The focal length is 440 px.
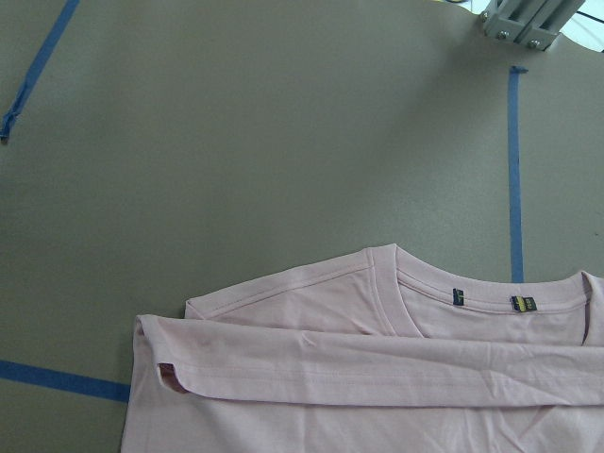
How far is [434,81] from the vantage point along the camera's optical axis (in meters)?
0.400

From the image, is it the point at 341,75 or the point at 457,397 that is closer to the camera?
the point at 457,397

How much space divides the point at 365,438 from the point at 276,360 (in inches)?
2.89

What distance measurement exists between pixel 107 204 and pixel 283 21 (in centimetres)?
22.8

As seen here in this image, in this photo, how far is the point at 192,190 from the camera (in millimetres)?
323

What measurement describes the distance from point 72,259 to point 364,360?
20.6 centimetres

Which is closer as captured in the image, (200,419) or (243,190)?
(200,419)

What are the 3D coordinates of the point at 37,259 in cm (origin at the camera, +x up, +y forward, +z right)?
(-2.0, 28.8, -17.4)

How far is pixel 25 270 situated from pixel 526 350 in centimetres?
34.8

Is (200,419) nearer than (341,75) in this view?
Yes

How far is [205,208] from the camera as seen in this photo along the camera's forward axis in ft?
1.049

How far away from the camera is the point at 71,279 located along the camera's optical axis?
286 mm

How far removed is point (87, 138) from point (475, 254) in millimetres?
306

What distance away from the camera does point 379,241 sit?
0.332m

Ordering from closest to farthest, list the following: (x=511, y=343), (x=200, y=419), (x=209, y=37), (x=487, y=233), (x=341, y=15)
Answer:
(x=200, y=419)
(x=511, y=343)
(x=487, y=233)
(x=209, y=37)
(x=341, y=15)

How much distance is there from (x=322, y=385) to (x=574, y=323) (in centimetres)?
20.1

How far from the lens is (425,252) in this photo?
0.335 meters

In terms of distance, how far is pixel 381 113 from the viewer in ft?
1.237

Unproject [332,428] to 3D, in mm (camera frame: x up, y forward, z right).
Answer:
(-125, 275, 19)

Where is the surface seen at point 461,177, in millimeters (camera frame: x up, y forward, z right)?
(43, 366, 133)

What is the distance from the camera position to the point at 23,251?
11.34 inches

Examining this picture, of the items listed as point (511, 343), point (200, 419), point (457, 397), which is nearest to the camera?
point (200, 419)

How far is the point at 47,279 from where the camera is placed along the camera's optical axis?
28.4 centimetres
